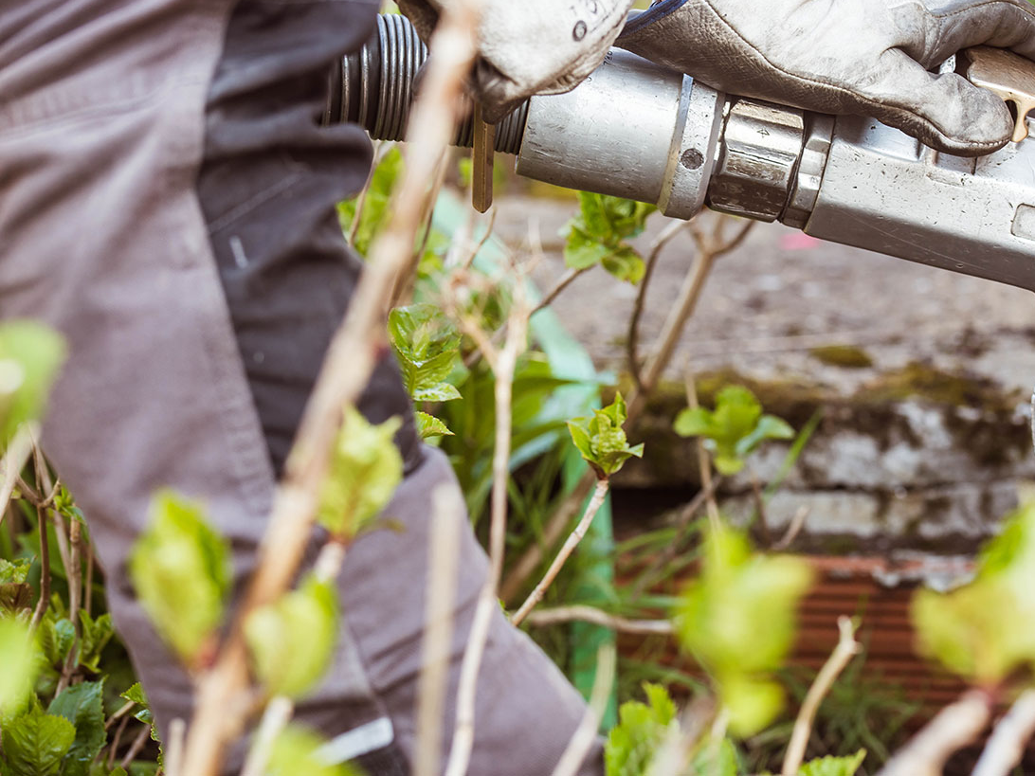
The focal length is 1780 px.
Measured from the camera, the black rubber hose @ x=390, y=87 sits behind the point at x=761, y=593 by 27.5 centimeters.
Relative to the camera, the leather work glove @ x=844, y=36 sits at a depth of 77.1 centimeters.
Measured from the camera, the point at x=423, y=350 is 81.6 centimeters away.
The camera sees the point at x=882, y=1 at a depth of 78.8 centimeters.
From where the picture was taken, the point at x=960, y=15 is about 80.5 centimeters away.
